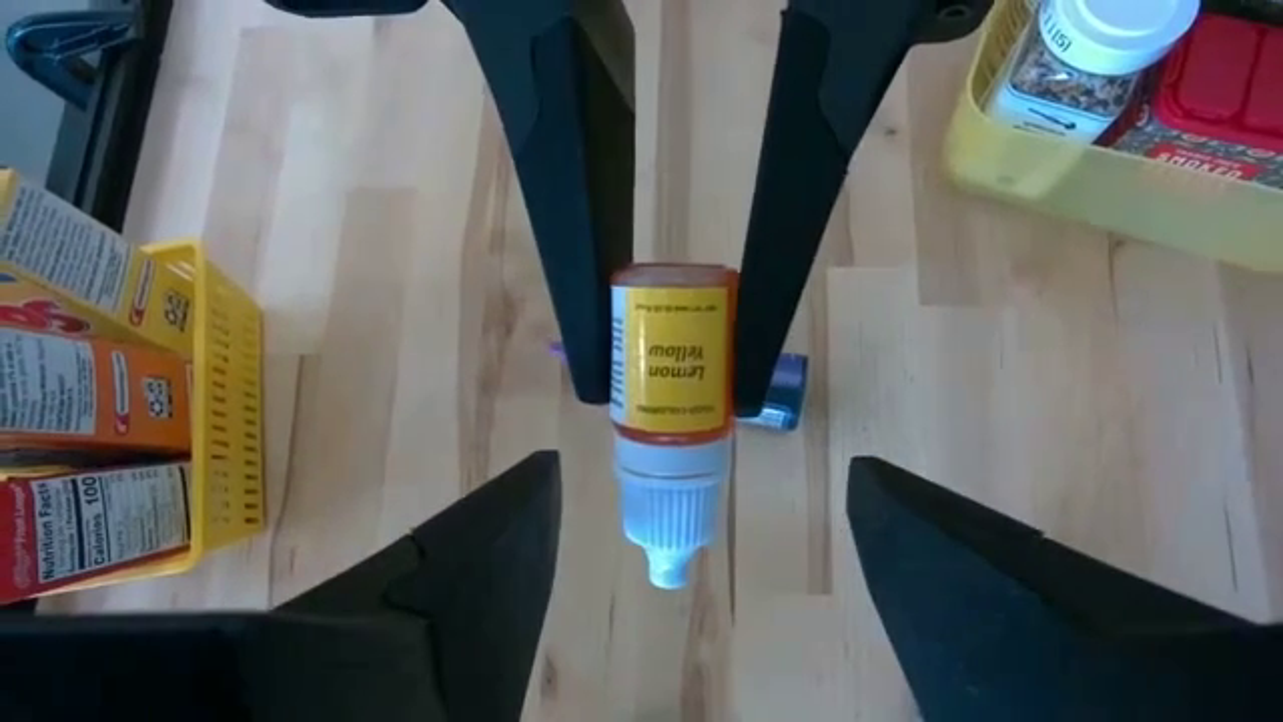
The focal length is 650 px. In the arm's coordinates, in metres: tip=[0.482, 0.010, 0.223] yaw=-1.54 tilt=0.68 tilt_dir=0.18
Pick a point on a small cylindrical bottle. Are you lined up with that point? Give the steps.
Small cylindrical bottle: at (670, 297)
Where the gripper would land, going straight down: (707, 480)
Error right in the image ≈ -0.002 m
Error up in the image ≈ 0.019 m
Image right, in the arm's axes = (cos(yaw), sin(yaw)) = (cos(-1.54), sin(-1.54)) = (0.031, -1.000)
Image up, in the arm's axes = (-sin(yaw), cos(yaw)) = (1.000, 0.031)
Move = error right × image right + error up × image up = -0.002 × (0.031, -1.000) + 0.019 × (1.000, 0.031) = (0.019, 0.003) m
Goal = tip + move = (0.482, 0.010) + (0.019, 0.003) = (0.501, 0.013) m
Length of the move = √(0.019² + 0.003²) = 0.019 m
Lined up (within 0.02 m)? 0.019 < 0.02, so yes
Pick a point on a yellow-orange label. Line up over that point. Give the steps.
Yellow-orange label: at (670, 349)
Where the gripper would land, going straight down: (707, 480)
Error right in the image ≈ -0.003 m
Error up in the image ≈ 0.012 m
Image right, in the arm's axes = (cos(yaw), sin(yaw)) = (cos(-1.54), sin(-1.54)) = (0.031, -1.000)
Image up, in the arm's axes = (-sin(yaw), cos(yaw)) = (1.000, 0.031)
Move = error right × image right + error up × image up = -0.003 × (0.031, -1.000) + 0.012 × (1.000, 0.031) = (0.012, 0.003) m
Goal = tip + move = (0.482, 0.010) + (0.012, 0.003) = (0.494, 0.013) m
Length of the move = √(0.012² + 0.003²) = 0.012 m
Already lined up (within 0.02 m)? 0.012 < 0.02, so yes
